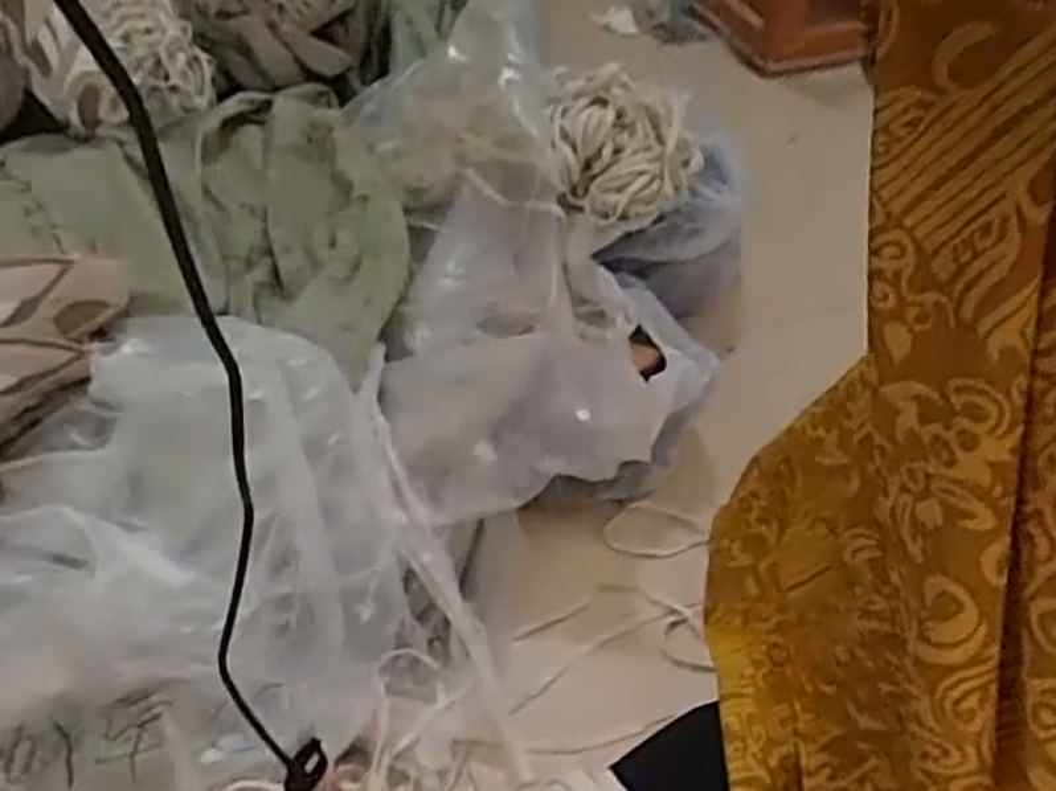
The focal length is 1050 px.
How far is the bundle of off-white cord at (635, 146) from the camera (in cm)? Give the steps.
Edge pixels: (615, 62), (615, 224)
Actual size ≈ 15.6 cm
Size in the image = 224 − 62 = 162 px
Distance from the camera = focal length × actual size ÷ size in the image = 1050 × 15.6 ÷ 162 = 101.1 cm
